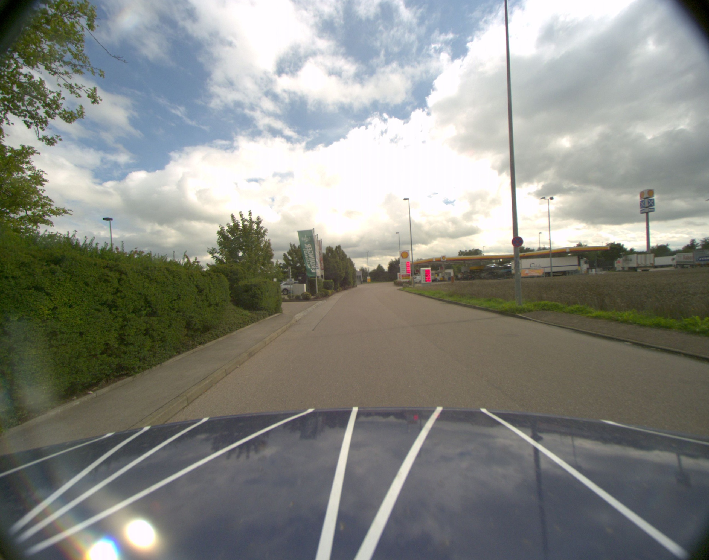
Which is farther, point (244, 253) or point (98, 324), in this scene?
point (244, 253)

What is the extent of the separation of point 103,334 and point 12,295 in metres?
1.05

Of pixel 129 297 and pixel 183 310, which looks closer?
pixel 129 297

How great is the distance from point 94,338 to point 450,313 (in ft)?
36.8

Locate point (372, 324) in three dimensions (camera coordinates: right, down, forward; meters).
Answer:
(0.61, 1.54, 9.22)

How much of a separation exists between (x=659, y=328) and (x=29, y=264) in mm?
11149

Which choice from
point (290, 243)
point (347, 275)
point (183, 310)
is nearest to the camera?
point (183, 310)

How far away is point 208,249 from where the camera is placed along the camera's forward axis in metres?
20.8

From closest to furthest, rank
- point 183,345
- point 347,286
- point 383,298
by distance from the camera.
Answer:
point 183,345, point 383,298, point 347,286

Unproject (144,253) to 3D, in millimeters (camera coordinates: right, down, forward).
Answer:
(-20469, -2852, 24042)

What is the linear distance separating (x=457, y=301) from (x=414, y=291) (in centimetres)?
1212

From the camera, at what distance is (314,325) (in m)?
9.57

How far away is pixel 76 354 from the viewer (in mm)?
2935

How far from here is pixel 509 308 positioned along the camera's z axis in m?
9.75

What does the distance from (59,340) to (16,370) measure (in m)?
0.38

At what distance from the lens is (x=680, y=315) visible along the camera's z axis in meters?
5.87

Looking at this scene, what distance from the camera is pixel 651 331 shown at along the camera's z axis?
227 inches

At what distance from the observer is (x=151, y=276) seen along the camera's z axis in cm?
440

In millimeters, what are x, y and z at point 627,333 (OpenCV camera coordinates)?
(6457, 1209, 5912)

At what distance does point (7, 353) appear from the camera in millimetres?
2329

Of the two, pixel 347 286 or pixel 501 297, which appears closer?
pixel 501 297

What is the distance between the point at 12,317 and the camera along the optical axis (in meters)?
2.38

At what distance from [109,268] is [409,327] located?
24.7ft
